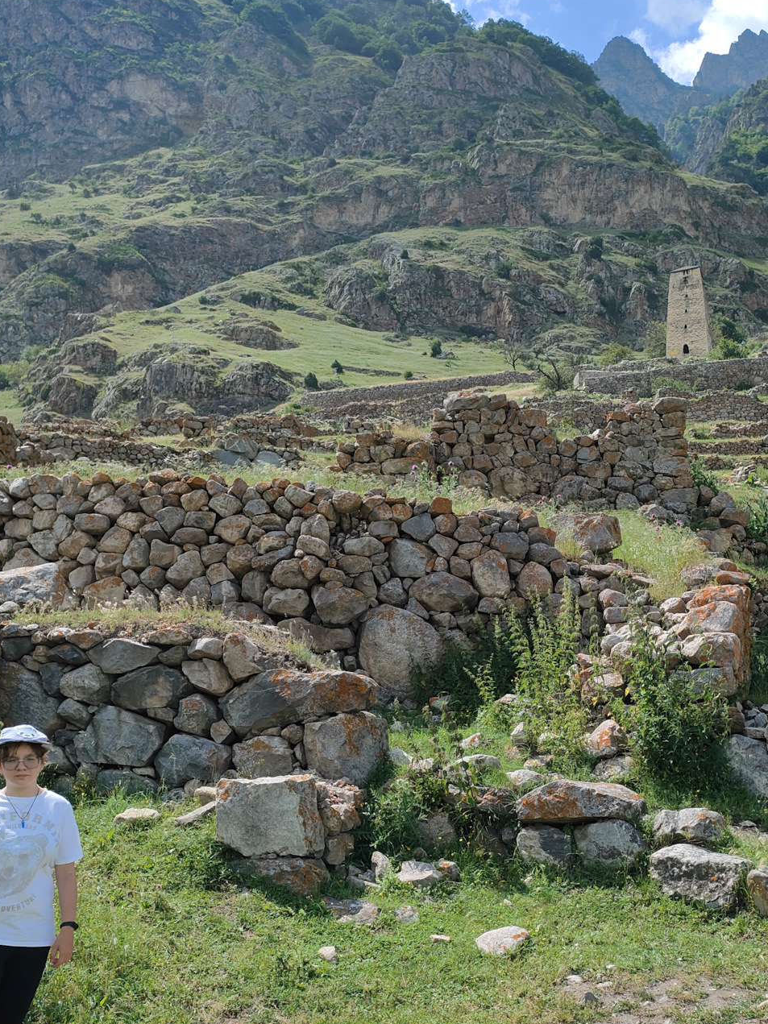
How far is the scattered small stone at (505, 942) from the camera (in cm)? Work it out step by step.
Edge pixels: (477, 946), (529, 933)
Physical span ≈ 32.1 cm
Apparent span = √((529 - 477)² + (946 - 933)²) = 54 px
Focal length ≈ 850 px
Depth = focal length × physical span / apparent span = 850 × 32.1 / 54 = 505.3 cm
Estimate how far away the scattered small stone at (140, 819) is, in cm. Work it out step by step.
Edge pixels: (114, 818), (161, 818)
Physical span ≈ 34.0 cm
Apparent span = 161 - 114 = 47 px
Depth = focal length × physical span / apparent span = 850 × 34.0 / 47 = 614.9 cm
